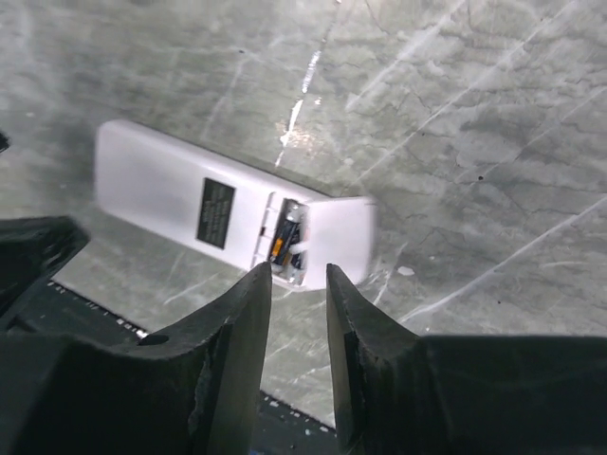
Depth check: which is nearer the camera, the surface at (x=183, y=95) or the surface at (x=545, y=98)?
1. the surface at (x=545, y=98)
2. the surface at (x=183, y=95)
1
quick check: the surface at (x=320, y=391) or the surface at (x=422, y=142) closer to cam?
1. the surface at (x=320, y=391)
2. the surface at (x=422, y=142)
2
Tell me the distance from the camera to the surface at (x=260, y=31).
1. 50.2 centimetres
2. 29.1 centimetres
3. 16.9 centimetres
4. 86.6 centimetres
3
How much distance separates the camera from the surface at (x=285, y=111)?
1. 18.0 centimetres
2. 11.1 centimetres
1
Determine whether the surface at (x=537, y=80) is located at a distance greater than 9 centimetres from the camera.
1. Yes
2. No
1
